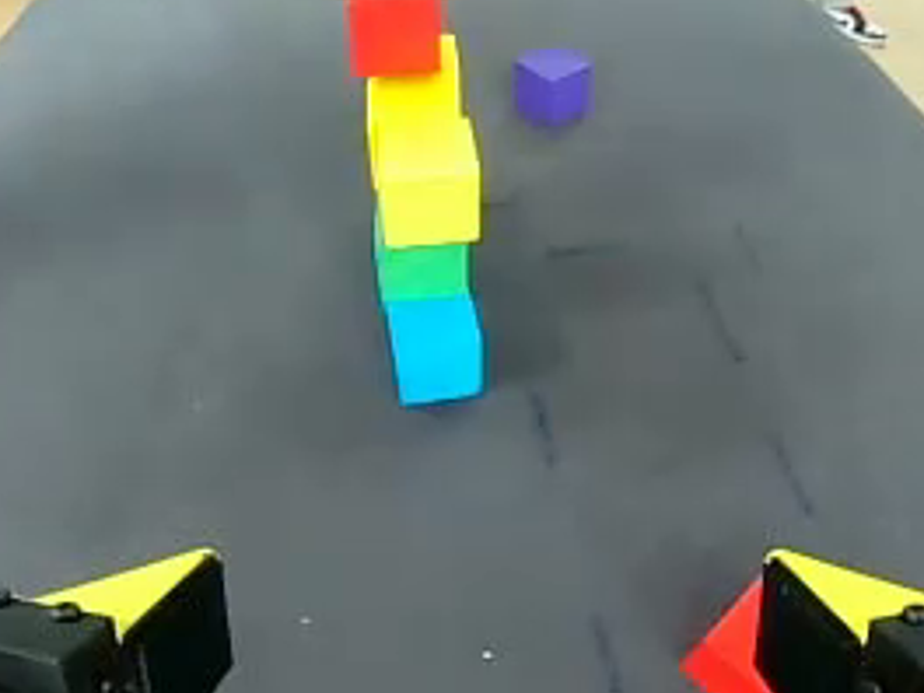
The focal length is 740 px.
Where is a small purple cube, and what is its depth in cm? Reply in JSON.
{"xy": [547, 75], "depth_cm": 37.6}
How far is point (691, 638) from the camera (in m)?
0.207
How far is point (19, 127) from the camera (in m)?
0.408
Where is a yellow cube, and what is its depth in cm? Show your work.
Position in the image: (432, 169)
Opposite edges: (427, 124), (427, 243)
Size in pixels = 243 - 124 = 119 px
True size ≈ 3.8 cm
Depth = focal length · true size / size in pixels = 740 · 3.8 / 119 = 23.6 cm
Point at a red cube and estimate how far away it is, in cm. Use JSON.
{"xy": [393, 5], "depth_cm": 23.0}
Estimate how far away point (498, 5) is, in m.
0.501
